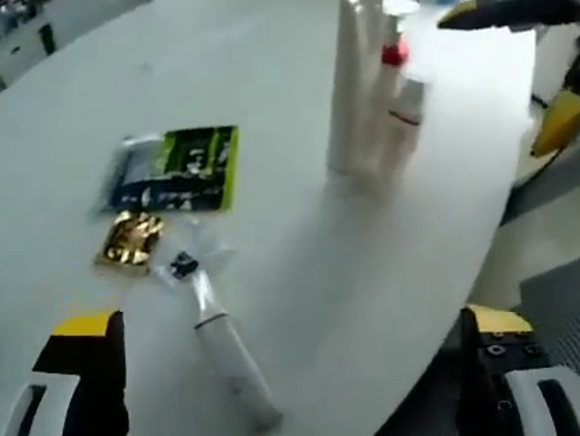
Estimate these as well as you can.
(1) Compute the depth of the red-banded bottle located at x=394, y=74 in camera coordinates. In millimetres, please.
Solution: 199 millimetres.
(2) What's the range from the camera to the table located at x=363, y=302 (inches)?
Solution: The table located at x=363, y=302 sits about 8.7 inches away.
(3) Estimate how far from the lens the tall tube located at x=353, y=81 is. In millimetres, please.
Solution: The tall tube located at x=353, y=81 sits about 171 millimetres away.
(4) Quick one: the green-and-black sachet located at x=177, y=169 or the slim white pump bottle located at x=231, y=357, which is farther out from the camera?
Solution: The green-and-black sachet is deeper.
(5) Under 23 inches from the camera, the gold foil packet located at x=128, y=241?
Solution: yes
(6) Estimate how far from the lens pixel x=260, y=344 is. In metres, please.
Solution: The depth is 0.207 metres.
